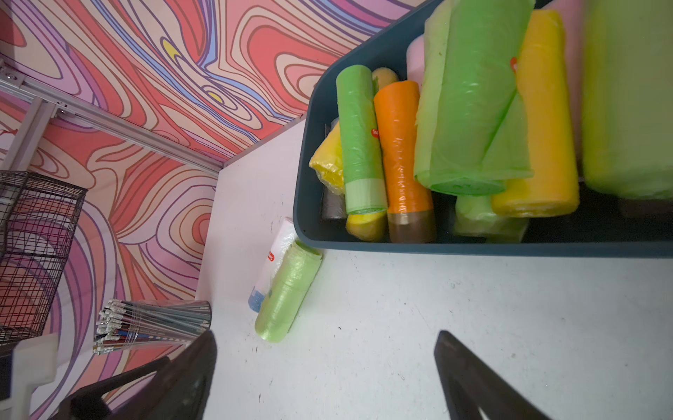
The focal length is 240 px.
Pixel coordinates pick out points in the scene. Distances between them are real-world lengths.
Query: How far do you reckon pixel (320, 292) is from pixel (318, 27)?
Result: About 37.5 centimeters
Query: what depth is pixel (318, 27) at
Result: About 36.4 centimeters
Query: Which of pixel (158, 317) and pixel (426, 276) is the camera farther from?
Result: Pixel (158, 317)
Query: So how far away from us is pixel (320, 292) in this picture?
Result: About 34.5 centimeters
